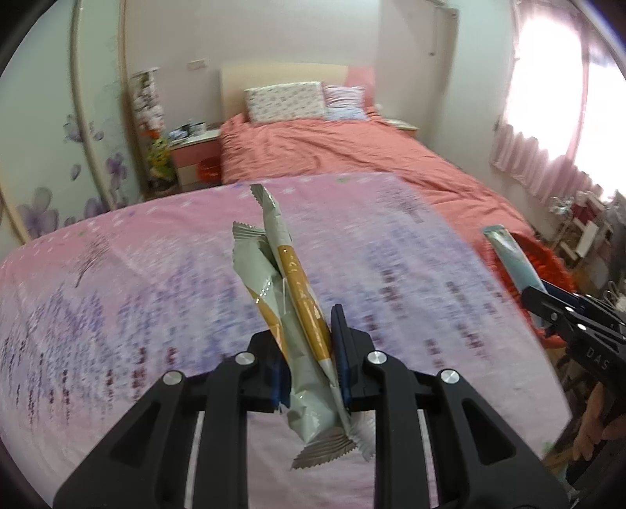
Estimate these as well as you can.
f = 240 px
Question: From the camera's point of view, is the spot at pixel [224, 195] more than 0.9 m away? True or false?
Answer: False

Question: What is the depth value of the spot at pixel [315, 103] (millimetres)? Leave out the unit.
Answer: 1743

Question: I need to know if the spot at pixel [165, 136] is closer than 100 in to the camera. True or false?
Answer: True

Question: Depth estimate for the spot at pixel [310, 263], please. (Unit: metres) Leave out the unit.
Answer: 0.289

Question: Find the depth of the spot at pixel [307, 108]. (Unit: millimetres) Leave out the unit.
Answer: 1730

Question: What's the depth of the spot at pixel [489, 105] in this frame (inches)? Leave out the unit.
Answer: 65.6

